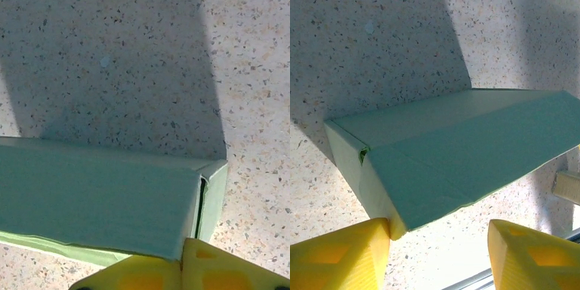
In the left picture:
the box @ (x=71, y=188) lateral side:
left
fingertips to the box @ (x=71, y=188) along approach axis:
1.1 cm
